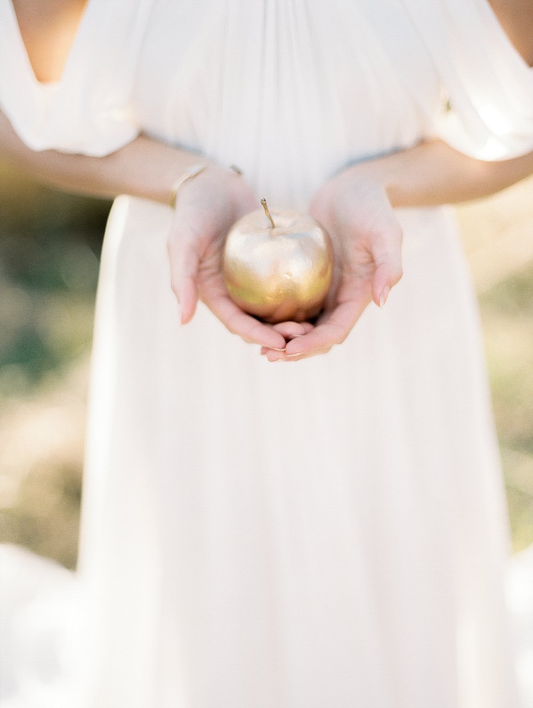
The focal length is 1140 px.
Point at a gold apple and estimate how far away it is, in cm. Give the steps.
Position in the image: (278, 264)
Edge pixels: (251, 211), (305, 319)
Span in pixels = sqrt((305 - 251)^2 + (319 - 211)^2) = 121 px
Real span ≈ 7.8 cm
Distance = focal length * real span / span in pixels = 1140 * 7.8 / 121 = 73.5 cm
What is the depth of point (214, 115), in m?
0.788
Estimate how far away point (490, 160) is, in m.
0.821
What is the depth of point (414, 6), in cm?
75.0
